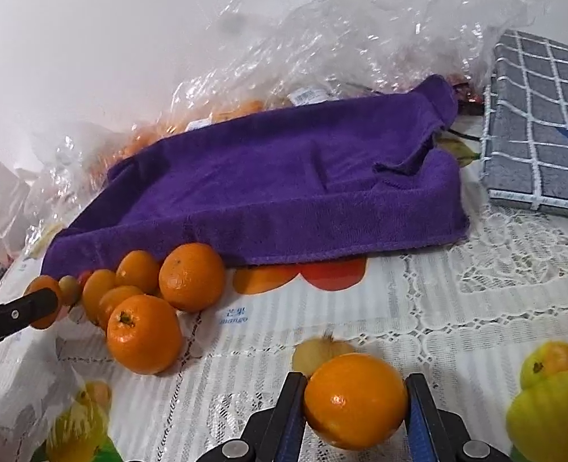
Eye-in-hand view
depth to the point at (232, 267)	8.8 in.
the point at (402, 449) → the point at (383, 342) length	2.0 in.
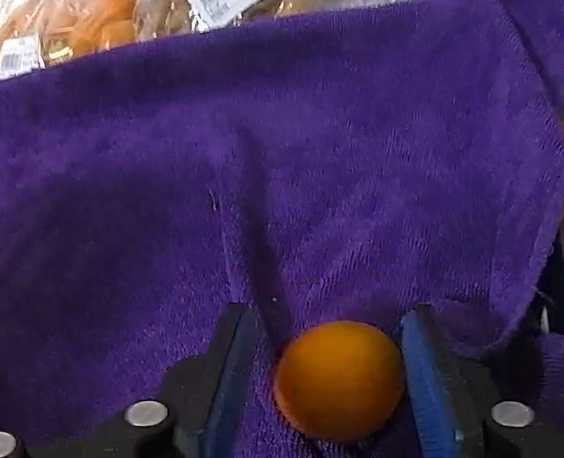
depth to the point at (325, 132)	8.1 in.
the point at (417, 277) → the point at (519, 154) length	2.0 in.
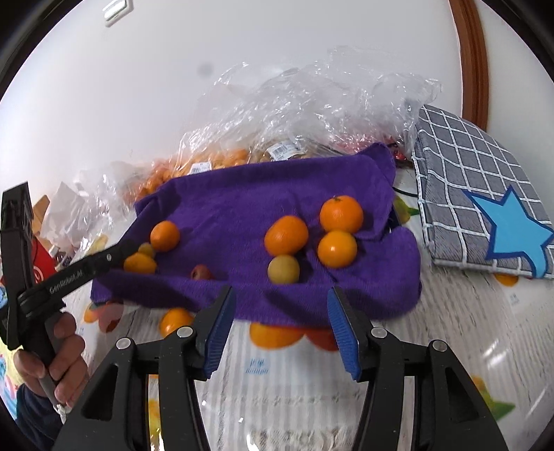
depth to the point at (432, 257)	6.1 in.
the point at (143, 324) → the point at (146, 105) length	18.6 in.
